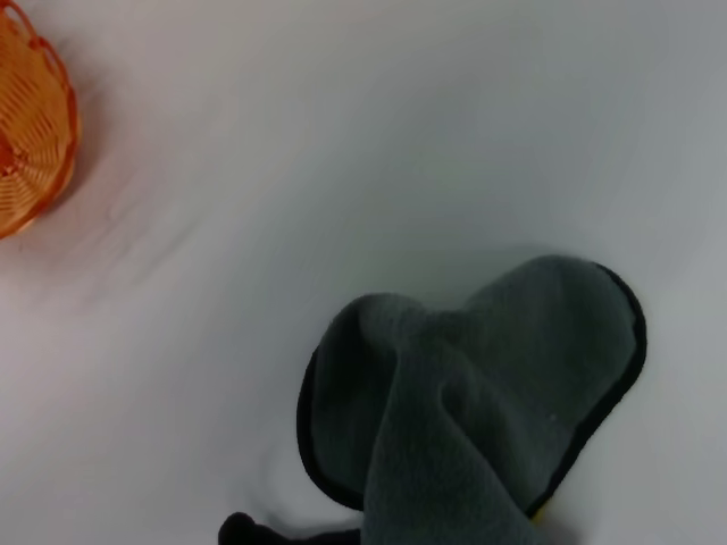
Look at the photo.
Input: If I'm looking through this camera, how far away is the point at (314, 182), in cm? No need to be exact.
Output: 35cm
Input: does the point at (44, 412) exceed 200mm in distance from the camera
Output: yep
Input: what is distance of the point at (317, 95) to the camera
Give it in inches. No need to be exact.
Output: 14in
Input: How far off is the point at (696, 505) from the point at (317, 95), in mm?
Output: 265mm
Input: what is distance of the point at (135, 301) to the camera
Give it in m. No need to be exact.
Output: 0.36m
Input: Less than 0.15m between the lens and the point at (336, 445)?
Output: nope
